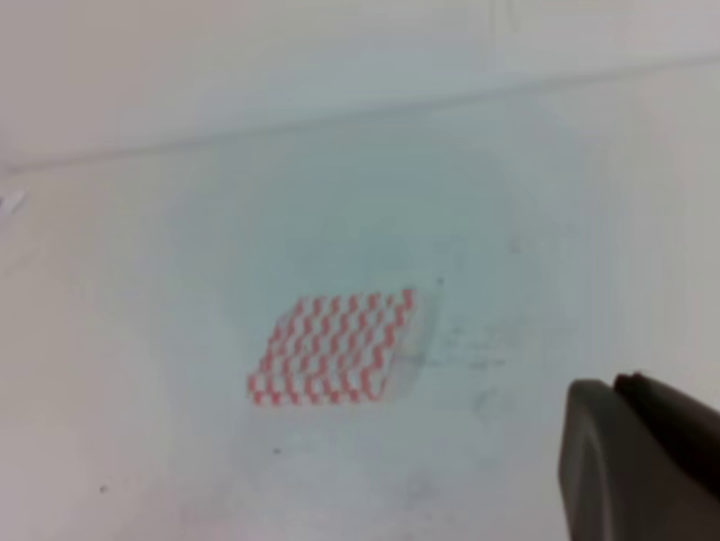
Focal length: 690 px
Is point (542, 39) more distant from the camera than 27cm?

Yes.

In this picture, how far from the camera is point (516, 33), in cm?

56.4cm.

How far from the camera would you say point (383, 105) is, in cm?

64.7cm.

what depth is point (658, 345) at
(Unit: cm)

34.9cm.

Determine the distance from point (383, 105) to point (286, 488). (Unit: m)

0.402m.

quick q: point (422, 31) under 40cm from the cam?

No.

